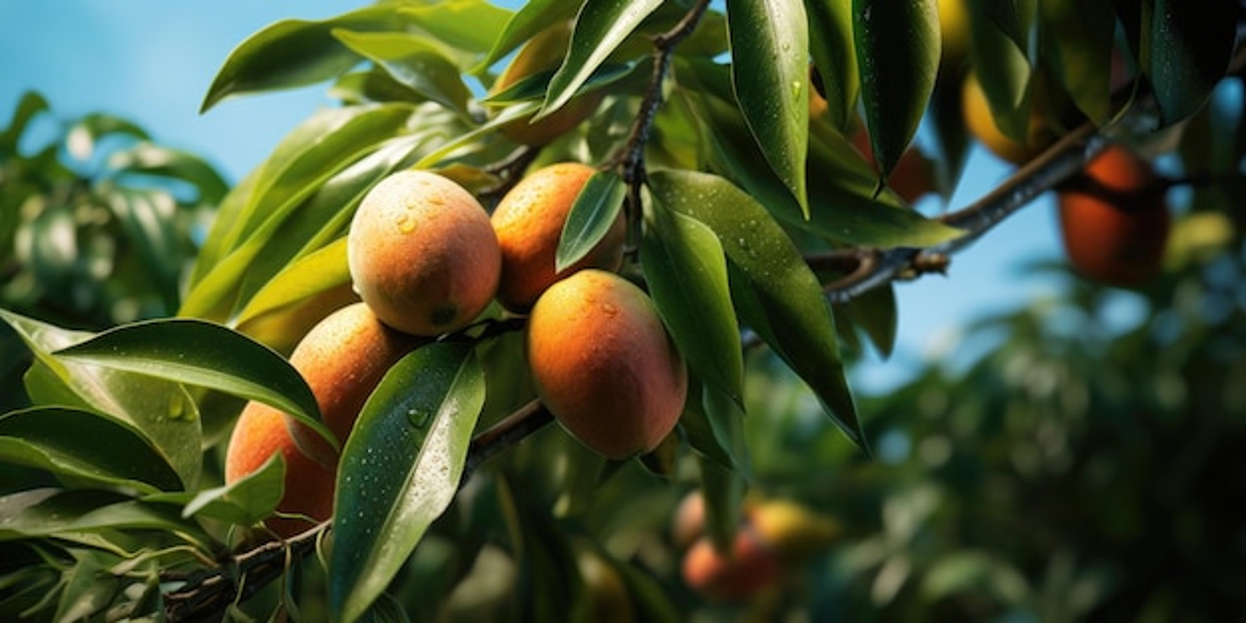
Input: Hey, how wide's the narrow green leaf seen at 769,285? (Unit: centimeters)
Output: Somewhere near 3.6cm.
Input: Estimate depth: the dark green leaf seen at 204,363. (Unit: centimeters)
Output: 78.4cm.
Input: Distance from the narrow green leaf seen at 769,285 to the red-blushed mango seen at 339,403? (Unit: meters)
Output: My estimate is 0.200m.
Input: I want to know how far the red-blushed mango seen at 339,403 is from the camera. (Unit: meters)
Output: The red-blushed mango seen at 339,403 sits about 0.805m away.
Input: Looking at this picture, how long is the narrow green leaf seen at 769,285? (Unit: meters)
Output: Roughly 0.147m at its longest.
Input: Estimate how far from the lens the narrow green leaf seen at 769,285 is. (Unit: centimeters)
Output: Approximately 84.5cm.
